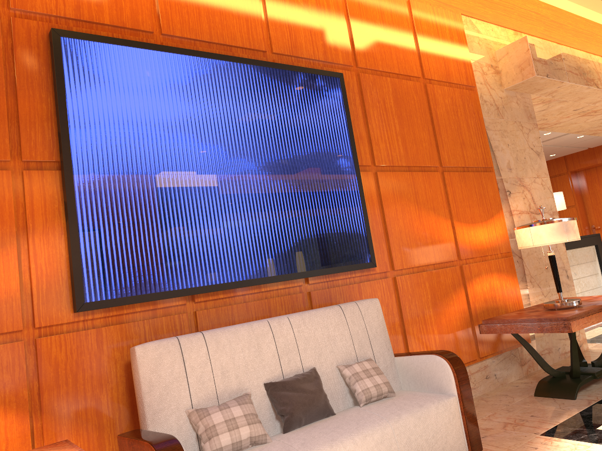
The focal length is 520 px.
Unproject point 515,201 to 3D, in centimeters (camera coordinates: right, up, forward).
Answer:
(209, 3, 507)

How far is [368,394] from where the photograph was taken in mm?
2815

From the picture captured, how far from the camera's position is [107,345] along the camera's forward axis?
2566 millimetres

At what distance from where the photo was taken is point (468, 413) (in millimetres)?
2883

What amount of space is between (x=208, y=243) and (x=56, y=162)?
0.89 m

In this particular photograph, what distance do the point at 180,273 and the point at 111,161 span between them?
693 mm

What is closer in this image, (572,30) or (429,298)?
(429,298)

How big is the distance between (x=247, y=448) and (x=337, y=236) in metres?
1.53

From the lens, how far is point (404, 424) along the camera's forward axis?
103 inches

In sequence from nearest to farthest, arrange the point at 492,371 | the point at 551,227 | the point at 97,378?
the point at 97,378 → the point at 551,227 → the point at 492,371

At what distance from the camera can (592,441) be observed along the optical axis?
9.43 feet

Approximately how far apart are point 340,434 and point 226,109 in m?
1.94

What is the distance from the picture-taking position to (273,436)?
2530mm

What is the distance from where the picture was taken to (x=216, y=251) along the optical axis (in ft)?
9.73

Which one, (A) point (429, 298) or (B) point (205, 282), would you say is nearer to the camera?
(B) point (205, 282)

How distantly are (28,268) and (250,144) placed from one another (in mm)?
1425

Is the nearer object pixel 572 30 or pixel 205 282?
pixel 205 282

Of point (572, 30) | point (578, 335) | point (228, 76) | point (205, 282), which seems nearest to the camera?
point (205, 282)

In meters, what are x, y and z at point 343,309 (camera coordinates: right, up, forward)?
(0.26, -0.63, 3.16)

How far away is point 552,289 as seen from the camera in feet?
16.8

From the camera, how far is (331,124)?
12.2 feet

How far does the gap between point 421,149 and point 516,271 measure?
156 centimetres

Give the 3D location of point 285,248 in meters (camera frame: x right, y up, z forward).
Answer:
(-0.10, -0.27, 3.25)
